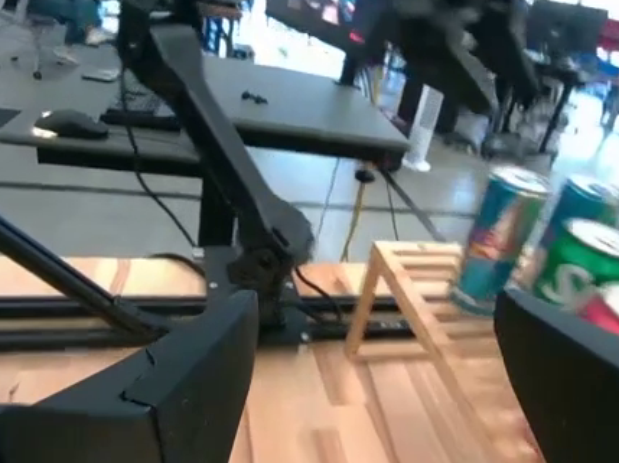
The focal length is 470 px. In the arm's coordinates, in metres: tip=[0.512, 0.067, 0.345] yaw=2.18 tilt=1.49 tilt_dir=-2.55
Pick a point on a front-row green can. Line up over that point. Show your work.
Front-row green can: pixel (596, 257)
Going straight down, the gripper lands: below the image
Offset right in the image ≈ 0.184 m
Offset up in the image ≈ 0.192 m
Image right, in the arm's axes = (cos(yaw), sin(yaw)) = (cos(2.18), sin(2.18)) = (-0.572, 0.820)
Image up, in the arm's axes = (-sin(yaw), cos(yaw)) = (-0.820, -0.572)
Move = offset right × image right + offset up × image up = 0.184 × (-0.572, 0.820) + 0.192 × (-0.820, -0.572) = (-0.263, 0.041) m
Target = tip + move = (0.512, 0.067) + (-0.263, 0.041) = (0.249, 0.108) m
Length of the move = √((-0.263)² + 0.041²) = 0.266 m
Lined up before the move (within 0.02 m)? 0.266 ≥ 0.02, so no
